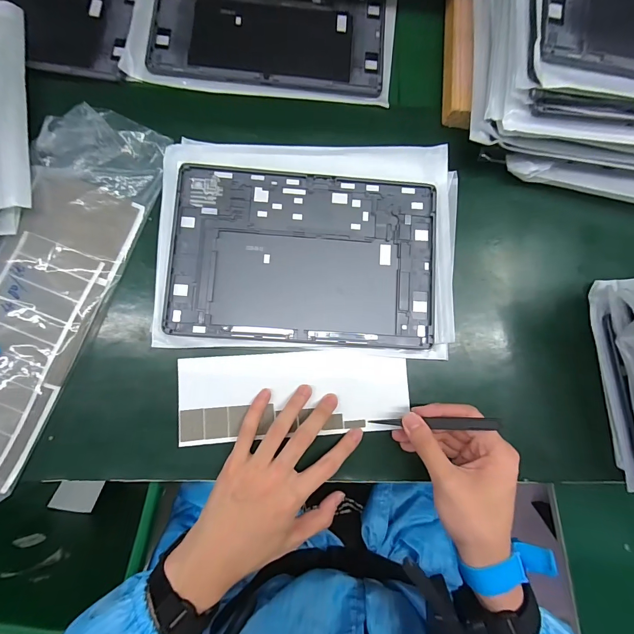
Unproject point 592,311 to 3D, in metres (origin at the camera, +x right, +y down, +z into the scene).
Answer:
(0.279, -0.005, 0.348)

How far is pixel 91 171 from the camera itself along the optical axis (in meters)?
0.342

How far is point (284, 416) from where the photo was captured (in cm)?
30.9

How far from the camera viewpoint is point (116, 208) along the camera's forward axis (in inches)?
13.20

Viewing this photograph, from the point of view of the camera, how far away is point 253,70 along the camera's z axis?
0.379 m

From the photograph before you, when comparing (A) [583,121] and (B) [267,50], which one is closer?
(A) [583,121]

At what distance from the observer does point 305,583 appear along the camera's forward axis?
316 millimetres

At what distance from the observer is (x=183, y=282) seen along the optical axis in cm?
32.7

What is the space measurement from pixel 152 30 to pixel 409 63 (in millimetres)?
286

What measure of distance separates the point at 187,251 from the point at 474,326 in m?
0.297

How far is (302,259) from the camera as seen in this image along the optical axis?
33.8cm

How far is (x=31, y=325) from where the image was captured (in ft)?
1.023

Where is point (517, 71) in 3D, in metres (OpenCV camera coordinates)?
(0.166, -0.203, 0.285)

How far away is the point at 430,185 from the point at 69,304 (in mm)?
365

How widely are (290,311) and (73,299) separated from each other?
201 mm

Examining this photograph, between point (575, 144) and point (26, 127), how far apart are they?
0.511m

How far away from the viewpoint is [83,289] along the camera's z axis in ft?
1.061

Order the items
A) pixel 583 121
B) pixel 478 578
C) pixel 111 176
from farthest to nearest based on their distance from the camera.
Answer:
pixel 111 176 > pixel 583 121 > pixel 478 578

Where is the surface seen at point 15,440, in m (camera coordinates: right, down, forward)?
(-0.270, 0.111, 0.308)

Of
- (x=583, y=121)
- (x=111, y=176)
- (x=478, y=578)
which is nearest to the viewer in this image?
(x=478, y=578)

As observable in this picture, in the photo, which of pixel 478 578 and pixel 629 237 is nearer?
pixel 478 578

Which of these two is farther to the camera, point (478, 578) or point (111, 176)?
point (111, 176)

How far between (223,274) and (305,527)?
0.800ft
